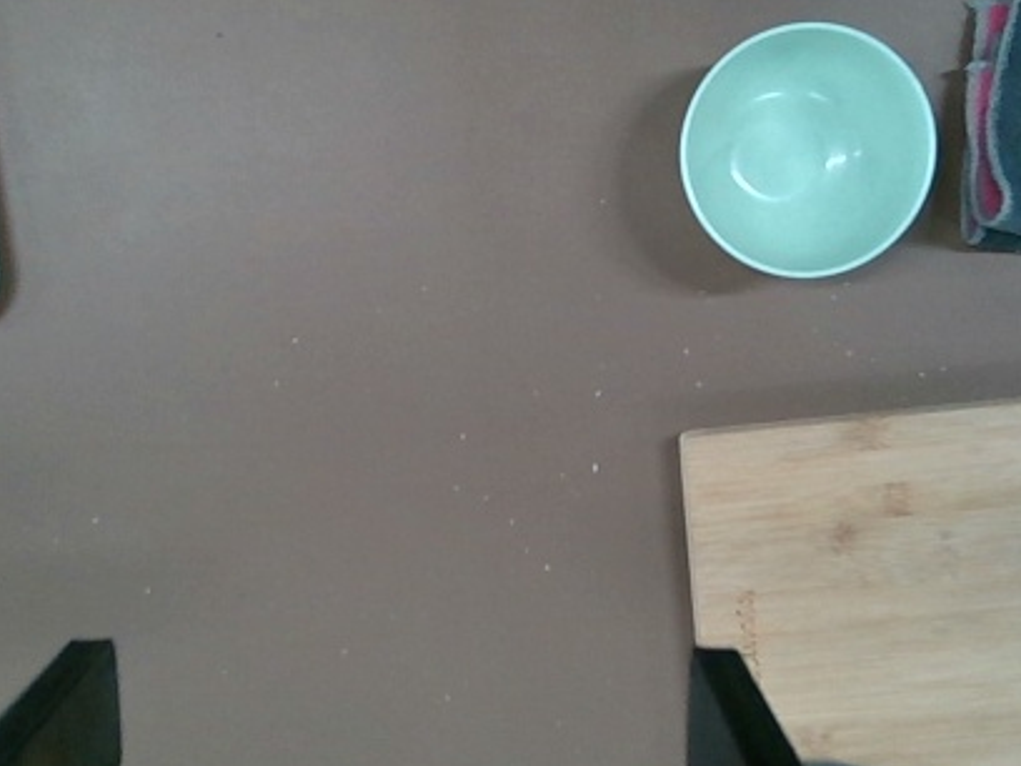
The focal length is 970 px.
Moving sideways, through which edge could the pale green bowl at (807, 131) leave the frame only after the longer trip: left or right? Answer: left
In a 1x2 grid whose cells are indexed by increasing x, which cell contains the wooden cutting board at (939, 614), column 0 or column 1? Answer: column 1
